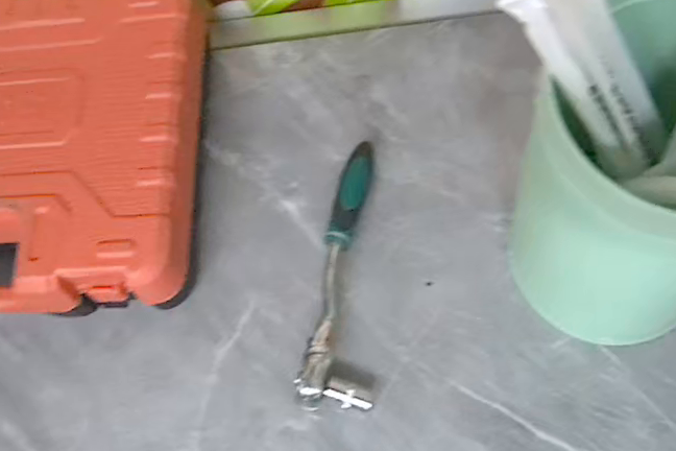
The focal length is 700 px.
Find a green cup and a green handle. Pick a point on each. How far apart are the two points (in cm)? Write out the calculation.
Green cup: pixel (619, 264), depth ~ 28.5 cm
Green handle: pixel (355, 182), depth ~ 41.0 cm
Offset in the image plane ~ 11.1 cm
Depth offset = 41.0 - 28.5 = 12.5 cm
Total distance = sqrt(offset in the image plane**2 + depth offset**2) = sqrt(11.1**2 + 12.5**2) = 16.7 cm
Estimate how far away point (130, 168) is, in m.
0.393
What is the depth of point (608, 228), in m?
0.264
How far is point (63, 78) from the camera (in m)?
0.421
